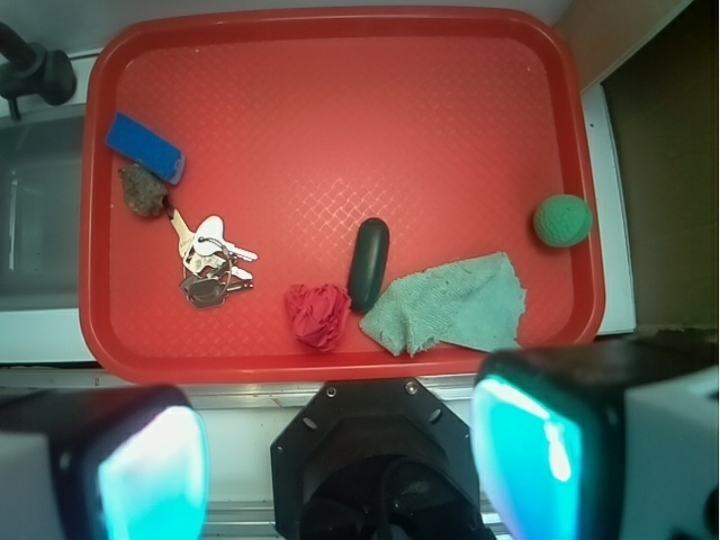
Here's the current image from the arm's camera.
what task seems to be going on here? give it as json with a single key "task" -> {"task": "picking up or sorting small objects on a tray with a gripper"}
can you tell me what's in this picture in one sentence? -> a red tray seen from above holds a blue block, a brown rock, a bunch of keys, a crumpled pinkish-red ball, a dark green oblong object, a pale green cloth and a green ball, with gripper parts at the bottom of the view.
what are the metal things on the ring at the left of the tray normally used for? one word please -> unlocking
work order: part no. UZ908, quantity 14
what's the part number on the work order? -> the part number is UZ908.
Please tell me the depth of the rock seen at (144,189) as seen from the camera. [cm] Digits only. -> 26.9
